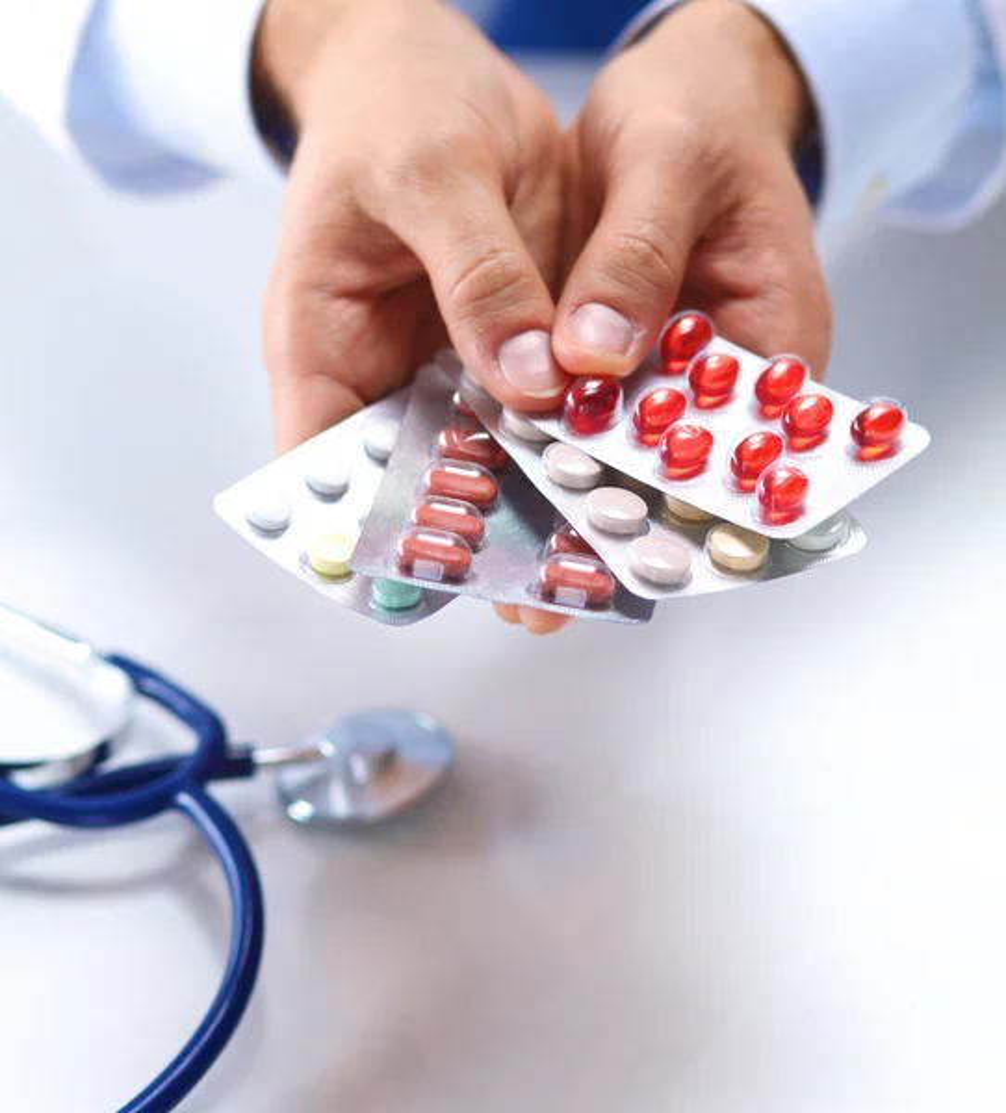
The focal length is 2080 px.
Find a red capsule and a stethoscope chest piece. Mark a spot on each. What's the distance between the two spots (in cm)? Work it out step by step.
Red capsule: at (576, 581), depth ≈ 44.4 cm
Stethoscope chest piece: at (368, 768), depth ≈ 48.6 cm
Difference in the image plane ≈ 6.5 cm
Depth difference = 48.6 - 44.4 = 4.2 cm
Distance = √(difference in the image plane² + depth difference²) = √(6.5² + 4.2²) = 7.7 cm
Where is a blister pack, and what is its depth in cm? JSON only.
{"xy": [737, 431], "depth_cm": 47.6}
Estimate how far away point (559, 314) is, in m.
0.485
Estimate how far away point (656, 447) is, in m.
0.469
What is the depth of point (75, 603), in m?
0.547
